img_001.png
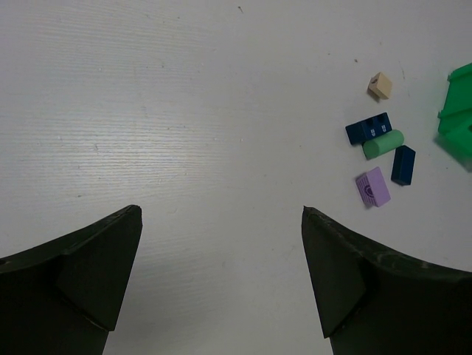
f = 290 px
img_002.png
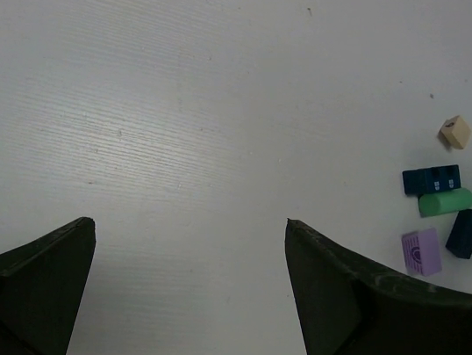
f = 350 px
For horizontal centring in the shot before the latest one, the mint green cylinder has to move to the left.
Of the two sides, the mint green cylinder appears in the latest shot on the right.
